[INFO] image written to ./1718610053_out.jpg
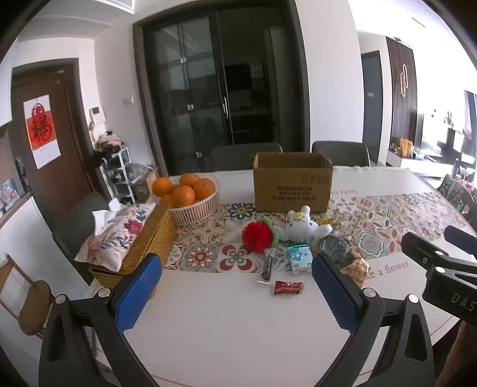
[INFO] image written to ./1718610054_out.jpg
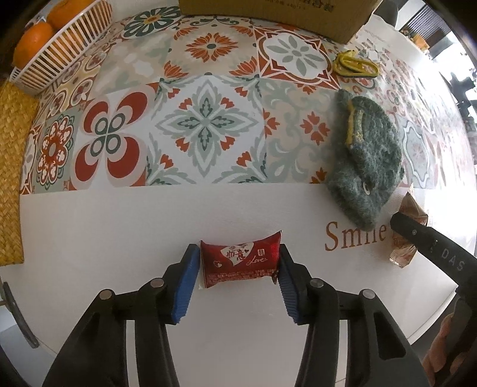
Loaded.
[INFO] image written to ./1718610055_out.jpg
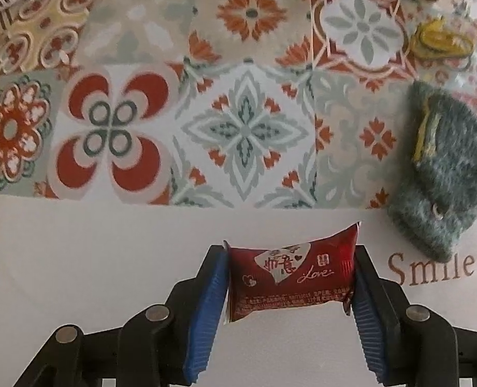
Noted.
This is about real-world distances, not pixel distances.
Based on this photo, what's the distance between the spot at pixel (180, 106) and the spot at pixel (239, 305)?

approximately 0.139 metres

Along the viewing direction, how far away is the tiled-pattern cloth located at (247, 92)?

approximately 0.209 metres

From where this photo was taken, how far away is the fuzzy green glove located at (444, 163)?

approximately 0.173 metres

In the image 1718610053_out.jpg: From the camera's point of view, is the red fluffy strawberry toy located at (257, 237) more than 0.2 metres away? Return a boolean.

true

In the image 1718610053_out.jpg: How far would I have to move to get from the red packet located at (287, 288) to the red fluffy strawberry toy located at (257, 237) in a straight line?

approximately 0.140 metres

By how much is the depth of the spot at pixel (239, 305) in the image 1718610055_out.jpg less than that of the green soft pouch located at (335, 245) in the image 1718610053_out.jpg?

0.268 metres

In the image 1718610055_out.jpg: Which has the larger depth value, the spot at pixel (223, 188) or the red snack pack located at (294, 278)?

the spot at pixel (223, 188)

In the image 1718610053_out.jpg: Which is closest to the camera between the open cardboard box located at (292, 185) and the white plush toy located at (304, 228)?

the white plush toy

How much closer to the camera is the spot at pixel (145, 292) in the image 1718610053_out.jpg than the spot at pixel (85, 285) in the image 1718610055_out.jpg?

0.100 metres

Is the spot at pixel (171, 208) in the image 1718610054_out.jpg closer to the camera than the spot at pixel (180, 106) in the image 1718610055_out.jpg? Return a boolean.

true

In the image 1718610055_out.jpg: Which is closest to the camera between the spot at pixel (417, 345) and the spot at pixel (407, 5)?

the spot at pixel (417, 345)

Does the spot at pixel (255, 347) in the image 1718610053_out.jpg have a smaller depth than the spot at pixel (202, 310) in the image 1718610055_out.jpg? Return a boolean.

false

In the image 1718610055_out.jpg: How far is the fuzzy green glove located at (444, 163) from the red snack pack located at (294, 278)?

approximately 0.139 metres

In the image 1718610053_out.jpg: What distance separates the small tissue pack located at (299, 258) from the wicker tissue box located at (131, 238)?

approximately 0.375 metres

